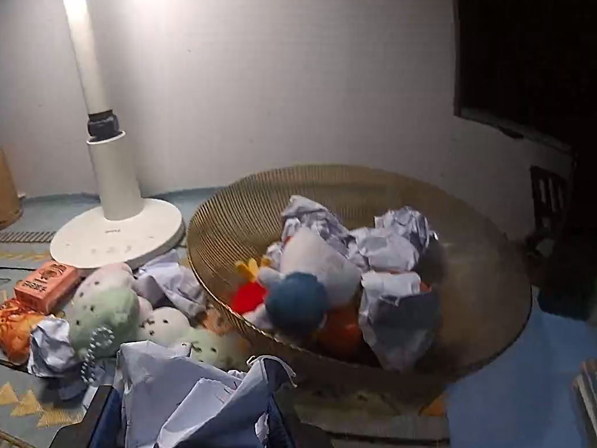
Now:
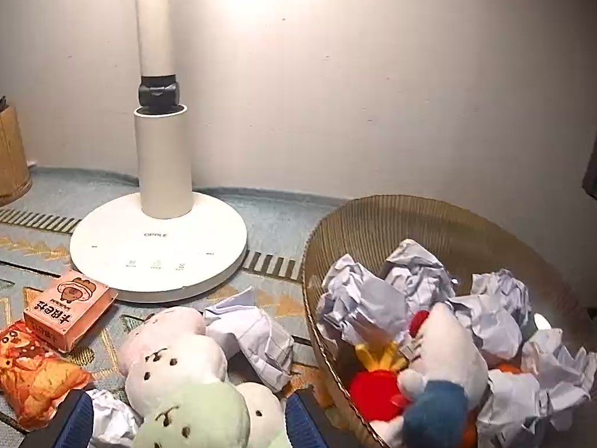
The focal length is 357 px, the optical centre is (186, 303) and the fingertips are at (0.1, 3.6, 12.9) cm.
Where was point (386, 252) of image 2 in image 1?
[282, 209]
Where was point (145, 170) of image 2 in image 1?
[100, 184]
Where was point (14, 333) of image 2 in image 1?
[7, 304]
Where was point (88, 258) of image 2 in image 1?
[63, 252]
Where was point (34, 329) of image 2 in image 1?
[22, 301]
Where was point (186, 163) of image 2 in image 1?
[131, 175]
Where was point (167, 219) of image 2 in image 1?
[122, 220]
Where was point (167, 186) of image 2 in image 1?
[118, 194]
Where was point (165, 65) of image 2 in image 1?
[103, 102]
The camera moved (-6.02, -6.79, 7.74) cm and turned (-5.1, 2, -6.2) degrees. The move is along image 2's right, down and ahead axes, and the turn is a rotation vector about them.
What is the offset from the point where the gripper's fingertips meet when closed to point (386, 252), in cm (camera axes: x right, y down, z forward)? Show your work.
Same point in image 1: (282, 209)
Lens distortion: too large to triangulate
Depth by eye ~ 26.0 cm
Right of the camera ~ 16.5 cm
Down from the camera ~ -4.2 cm
From the fingertips = (right, down, depth) - fingertips = (16.5, -4.2, 26.0) - (0.1, 3.6, 12.9) = (16.4, -7.8, 13.1) cm
Between the fingers? no
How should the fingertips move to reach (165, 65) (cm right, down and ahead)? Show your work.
Same point in image 1: (103, 102)
Lens distortion: too large to triangulate
Depth by eye ~ 23.9 cm
Right of the camera ~ -1.7 cm
Down from the camera ~ -19.1 cm
From the fingertips = (right, down, depth) - fingertips = (-1.7, -19.1, 23.9) - (0.1, 3.6, 12.9) = (-1.8, -22.7, 11.0) cm
Between the fingers? no
